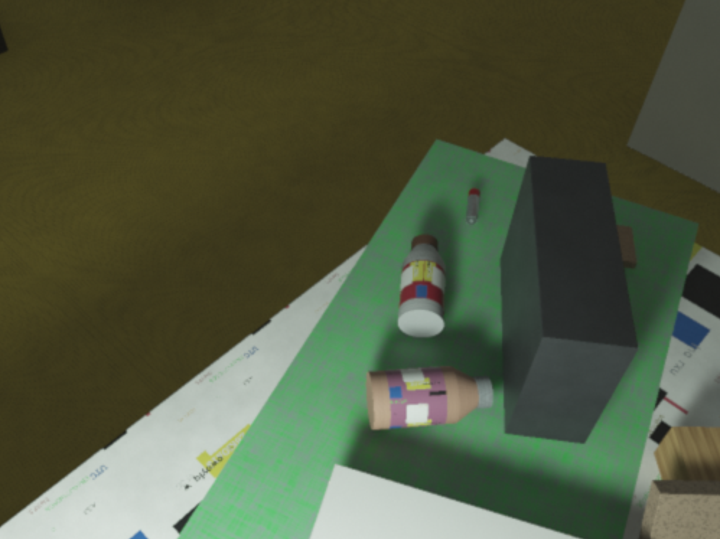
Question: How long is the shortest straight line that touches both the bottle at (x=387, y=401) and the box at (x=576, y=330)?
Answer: 16 mm

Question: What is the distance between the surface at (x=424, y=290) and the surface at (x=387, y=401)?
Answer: 138 mm

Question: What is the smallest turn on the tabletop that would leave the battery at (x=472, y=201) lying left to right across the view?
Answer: 80°

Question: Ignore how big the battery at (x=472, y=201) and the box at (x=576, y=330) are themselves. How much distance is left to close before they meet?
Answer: 58 mm

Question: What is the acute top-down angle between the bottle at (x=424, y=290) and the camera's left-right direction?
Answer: 85°

